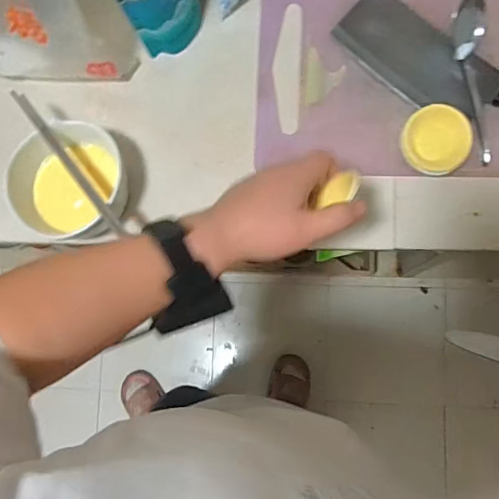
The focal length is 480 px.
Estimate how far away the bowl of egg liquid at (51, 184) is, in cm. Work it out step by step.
Edges: (66, 120), (66, 243)
True size ≈ 13.2 cm
Size in pixels = 243 − 120 = 123 px
Depth = focal length × true size ÷ size in pixels = 480 × 13.2 ÷ 123 = 51.5 cm
